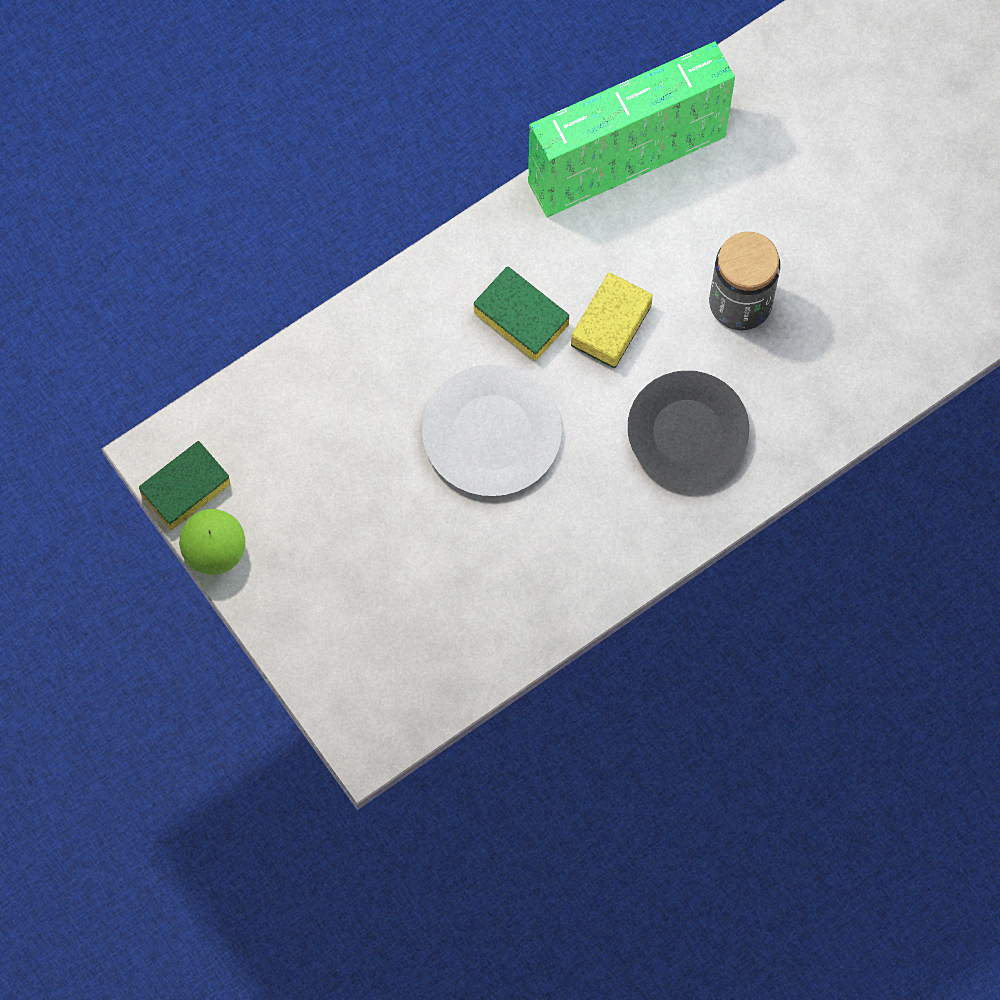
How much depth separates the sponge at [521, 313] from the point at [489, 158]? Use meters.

About 1.04 metres.

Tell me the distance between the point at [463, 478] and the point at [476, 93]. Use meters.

Around 1.29 metres.

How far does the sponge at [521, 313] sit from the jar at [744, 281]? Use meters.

roughly 0.30 metres

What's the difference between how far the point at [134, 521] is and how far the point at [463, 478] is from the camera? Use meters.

Close to 0.90 metres.

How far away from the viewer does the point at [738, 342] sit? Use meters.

Somewhere near 4.24 metres.

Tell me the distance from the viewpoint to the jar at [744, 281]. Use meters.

Somewhere near 4.11 metres.

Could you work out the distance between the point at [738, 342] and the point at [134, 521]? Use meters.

I'd say 1.23 metres.

